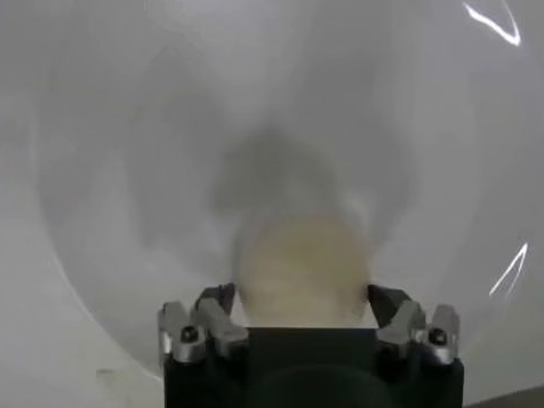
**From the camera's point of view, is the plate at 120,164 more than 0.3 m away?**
No

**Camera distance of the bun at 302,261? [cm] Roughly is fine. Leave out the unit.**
24

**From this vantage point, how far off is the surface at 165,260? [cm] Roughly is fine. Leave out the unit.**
23

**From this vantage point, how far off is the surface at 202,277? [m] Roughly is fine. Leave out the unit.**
0.23

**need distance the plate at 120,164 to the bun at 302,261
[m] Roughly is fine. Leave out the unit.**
0.13

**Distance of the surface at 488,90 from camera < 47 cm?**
Yes

